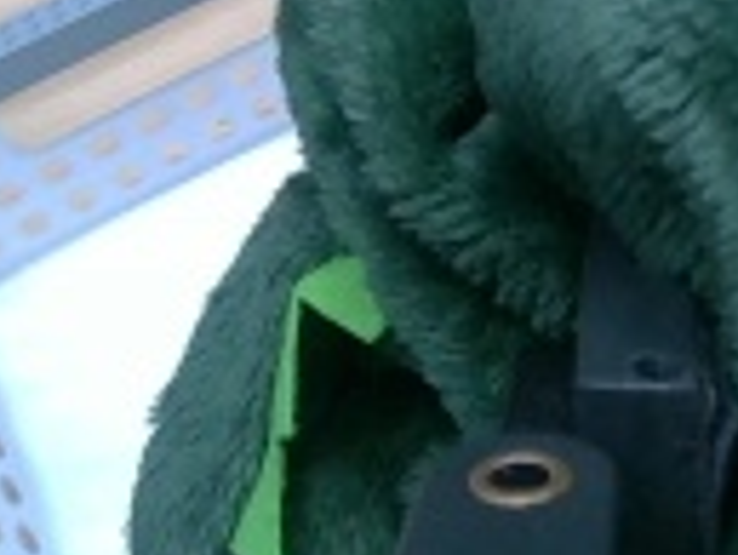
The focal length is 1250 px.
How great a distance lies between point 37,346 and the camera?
368mm

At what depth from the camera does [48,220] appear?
36.8cm

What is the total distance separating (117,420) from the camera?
1.161 ft

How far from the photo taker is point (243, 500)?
0.110 metres

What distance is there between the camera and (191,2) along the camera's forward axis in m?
0.328

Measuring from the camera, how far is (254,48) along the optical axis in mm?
347

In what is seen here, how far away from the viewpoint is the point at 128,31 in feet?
1.076

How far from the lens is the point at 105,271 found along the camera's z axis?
0.373 meters
